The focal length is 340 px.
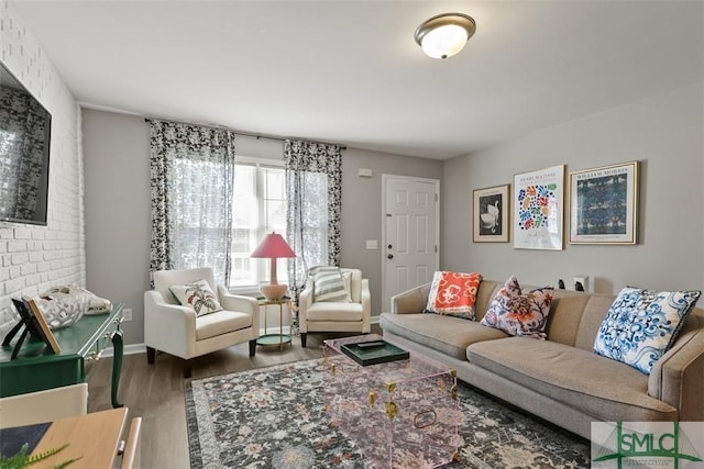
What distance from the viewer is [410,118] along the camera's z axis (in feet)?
11.4

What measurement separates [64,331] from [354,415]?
5.60 feet

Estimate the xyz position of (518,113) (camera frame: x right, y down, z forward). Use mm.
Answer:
(1647, -1196, 3365)

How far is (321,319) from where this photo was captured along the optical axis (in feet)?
11.8

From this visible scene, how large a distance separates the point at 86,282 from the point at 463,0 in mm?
3829

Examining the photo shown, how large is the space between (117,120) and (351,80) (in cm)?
243

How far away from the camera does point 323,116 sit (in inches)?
135

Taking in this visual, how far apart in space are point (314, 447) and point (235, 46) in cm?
246

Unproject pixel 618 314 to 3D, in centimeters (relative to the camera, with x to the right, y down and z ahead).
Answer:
(162, 49, 207)

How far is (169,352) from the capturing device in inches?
113

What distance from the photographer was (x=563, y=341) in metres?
2.43

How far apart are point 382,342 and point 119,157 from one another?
3120 millimetres

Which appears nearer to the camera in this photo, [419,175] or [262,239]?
[262,239]

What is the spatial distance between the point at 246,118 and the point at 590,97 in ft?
10.5

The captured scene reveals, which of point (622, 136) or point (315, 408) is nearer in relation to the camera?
point (315, 408)

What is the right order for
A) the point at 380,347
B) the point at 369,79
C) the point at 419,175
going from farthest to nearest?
the point at 419,175 > the point at 369,79 > the point at 380,347

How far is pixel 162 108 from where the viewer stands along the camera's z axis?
10.6 feet

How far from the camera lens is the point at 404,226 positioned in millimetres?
4996

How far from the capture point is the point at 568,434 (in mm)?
1950

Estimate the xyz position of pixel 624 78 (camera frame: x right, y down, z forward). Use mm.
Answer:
(2094, -1202, 2619)

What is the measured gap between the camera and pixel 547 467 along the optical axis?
168 cm

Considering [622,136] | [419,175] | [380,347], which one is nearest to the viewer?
[380,347]

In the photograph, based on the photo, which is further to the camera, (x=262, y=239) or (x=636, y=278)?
(x=262, y=239)
